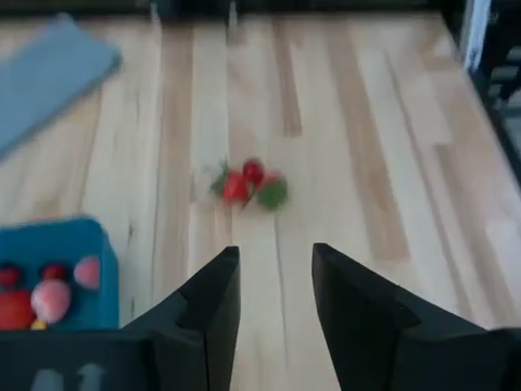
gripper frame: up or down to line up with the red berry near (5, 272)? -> Down
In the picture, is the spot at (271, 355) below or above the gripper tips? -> Below
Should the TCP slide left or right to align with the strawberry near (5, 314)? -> Left
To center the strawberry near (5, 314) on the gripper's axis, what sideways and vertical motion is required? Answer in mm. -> 206mm to the left, 132mm down
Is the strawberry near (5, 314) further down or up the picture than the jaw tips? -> Down
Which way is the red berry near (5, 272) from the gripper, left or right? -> Left
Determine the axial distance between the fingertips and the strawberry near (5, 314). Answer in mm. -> 140mm
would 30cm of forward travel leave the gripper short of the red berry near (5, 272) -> No
